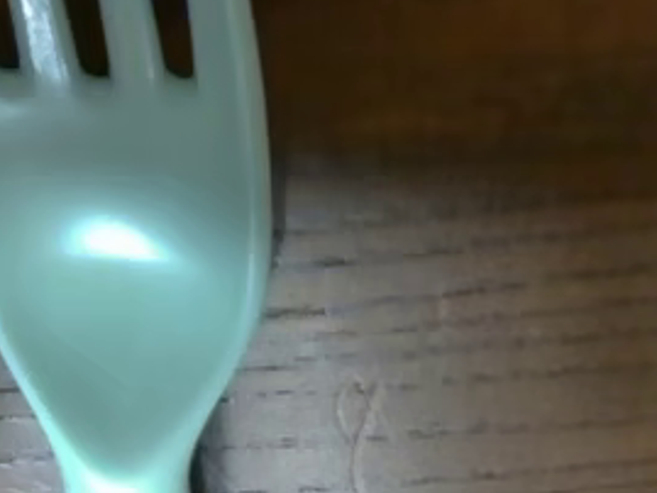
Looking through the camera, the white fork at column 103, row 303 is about 2.6 inches away.
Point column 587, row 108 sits 2.5 inches from the camera.
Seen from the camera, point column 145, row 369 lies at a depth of 2.8 inches.
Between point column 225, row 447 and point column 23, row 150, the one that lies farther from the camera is point column 225, row 447.
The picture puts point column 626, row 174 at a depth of 2.6 inches.
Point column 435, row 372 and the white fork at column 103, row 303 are 1.3 inches apart.
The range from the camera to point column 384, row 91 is 2.5 inches.
